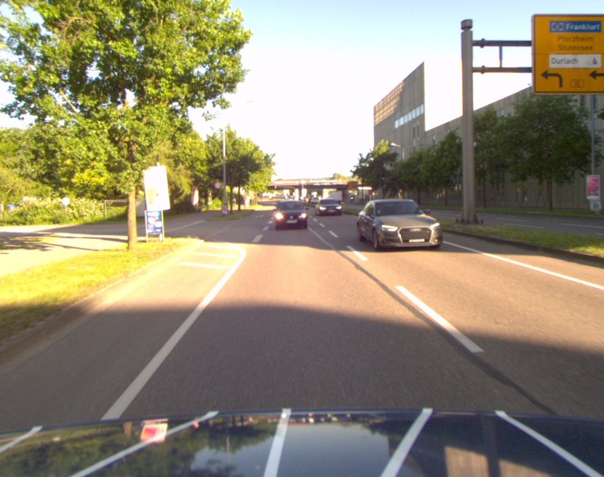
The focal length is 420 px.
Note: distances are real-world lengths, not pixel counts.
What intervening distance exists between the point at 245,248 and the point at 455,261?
22.4 feet

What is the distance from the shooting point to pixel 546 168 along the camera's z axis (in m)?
32.9

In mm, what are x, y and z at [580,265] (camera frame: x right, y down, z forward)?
(5732, 526, 8917)

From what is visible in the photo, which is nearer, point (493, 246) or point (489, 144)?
point (493, 246)

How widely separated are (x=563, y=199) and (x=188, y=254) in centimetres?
4157

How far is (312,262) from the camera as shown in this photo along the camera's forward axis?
10771 mm

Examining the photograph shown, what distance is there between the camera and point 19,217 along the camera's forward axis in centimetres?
3174

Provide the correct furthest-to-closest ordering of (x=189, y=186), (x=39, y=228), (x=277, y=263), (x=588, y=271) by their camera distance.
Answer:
(x=189, y=186), (x=39, y=228), (x=277, y=263), (x=588, y=271)

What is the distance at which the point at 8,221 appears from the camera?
103ft

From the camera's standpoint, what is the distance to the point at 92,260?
1164cm

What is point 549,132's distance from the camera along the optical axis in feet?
106

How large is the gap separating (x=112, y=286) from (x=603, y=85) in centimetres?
1788

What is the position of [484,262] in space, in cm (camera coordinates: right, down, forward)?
(423, 52, 998)

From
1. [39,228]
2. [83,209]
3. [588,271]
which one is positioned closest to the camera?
[588,271]

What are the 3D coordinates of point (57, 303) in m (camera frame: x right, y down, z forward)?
(-3.80, 0.99, 6.40)

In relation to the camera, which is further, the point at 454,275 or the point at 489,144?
the point at 489,144

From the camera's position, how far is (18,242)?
59.0 ft

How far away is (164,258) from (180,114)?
4450 millimetres

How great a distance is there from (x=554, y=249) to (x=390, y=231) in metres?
3.99

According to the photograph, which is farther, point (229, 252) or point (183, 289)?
point (229, 252)

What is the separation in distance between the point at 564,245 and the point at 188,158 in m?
57.9

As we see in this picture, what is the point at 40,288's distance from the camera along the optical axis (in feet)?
26.5

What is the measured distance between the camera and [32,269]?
1034cm
